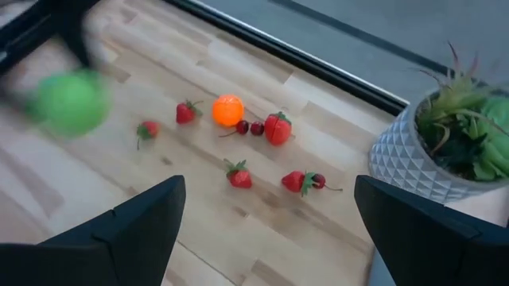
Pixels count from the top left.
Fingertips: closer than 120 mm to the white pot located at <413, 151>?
nope
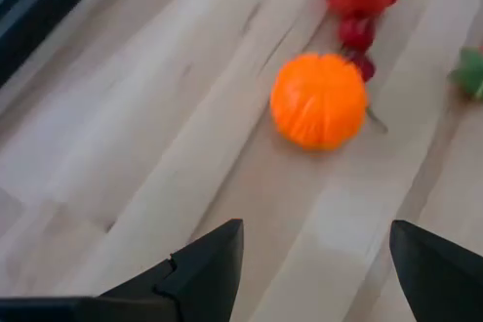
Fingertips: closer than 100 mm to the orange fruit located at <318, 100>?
yep
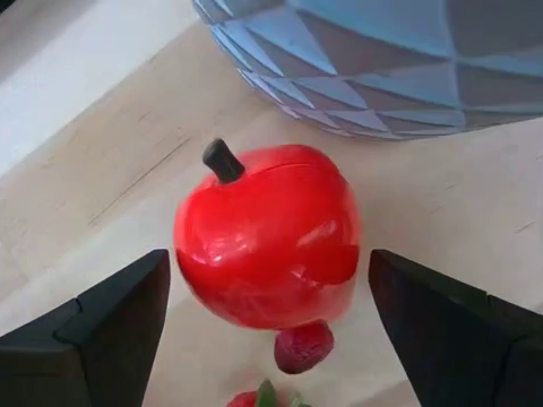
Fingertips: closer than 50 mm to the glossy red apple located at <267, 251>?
yep
